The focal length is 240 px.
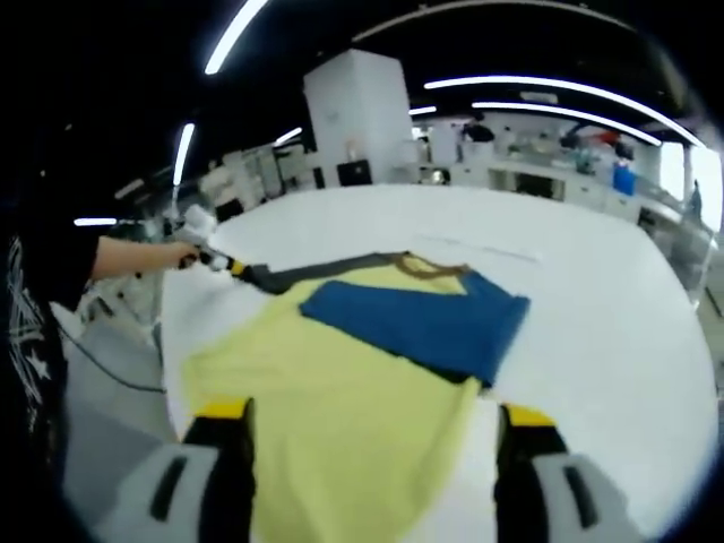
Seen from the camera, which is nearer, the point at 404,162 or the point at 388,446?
the point at 388,446

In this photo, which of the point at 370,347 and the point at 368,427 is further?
the point at 370,347

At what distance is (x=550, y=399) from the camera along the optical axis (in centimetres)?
16.0

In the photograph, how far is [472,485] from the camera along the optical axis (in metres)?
0.122

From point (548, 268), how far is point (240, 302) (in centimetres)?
56.9

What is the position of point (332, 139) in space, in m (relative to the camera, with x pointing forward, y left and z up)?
(2.681, 0.532, 2.072)

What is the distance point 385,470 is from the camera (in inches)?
5.78

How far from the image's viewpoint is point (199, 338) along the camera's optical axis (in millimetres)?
330

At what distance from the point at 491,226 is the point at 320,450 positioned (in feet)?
1.860

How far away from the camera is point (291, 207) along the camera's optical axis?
1205 millimetres

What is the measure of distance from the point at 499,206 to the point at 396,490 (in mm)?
788

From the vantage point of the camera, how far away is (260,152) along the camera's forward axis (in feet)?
14.645

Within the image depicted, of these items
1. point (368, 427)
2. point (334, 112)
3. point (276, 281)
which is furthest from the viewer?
point (334, 112)

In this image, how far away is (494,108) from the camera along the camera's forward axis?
4.051m

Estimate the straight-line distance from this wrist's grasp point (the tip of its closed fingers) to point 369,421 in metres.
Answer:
0.084

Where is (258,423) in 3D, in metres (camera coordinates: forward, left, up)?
(0.194, 0.114, -0.132)

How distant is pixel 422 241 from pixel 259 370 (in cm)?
40.1

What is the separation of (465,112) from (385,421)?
261.26 inches

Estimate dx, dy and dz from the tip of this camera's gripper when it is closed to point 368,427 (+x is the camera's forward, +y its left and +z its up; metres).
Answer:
(0.055, 0.014, -0.060)

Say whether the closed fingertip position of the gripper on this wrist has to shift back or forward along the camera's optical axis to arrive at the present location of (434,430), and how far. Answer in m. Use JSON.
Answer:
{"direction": "forward", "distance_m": 0.040}

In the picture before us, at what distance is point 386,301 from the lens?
1.069ft

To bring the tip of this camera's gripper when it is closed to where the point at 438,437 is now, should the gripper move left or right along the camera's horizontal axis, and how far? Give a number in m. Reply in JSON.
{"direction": "right", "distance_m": 0.043}

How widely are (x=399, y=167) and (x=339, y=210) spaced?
7.385ft

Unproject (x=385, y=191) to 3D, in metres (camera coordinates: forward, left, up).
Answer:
(1.062, -0.065, 0.487)

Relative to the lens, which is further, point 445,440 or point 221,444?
point 445,440

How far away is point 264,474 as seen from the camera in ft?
0.483

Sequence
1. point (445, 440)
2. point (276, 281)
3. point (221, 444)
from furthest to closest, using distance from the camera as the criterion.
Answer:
1. point (276, 281)
2. point (445, 440)
3. point (221, 444)
